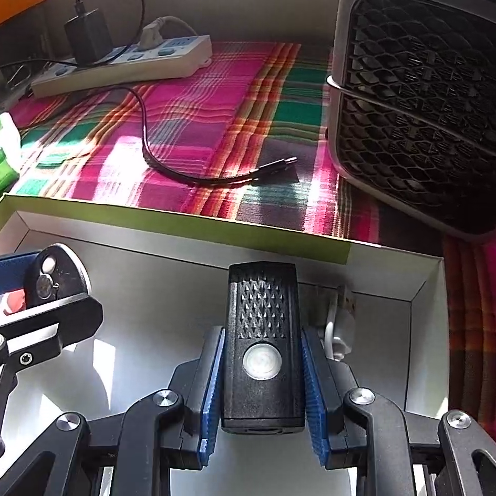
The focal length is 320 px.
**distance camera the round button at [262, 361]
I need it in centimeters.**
~10.4 cm

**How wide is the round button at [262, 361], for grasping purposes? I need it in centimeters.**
~1.3 cm

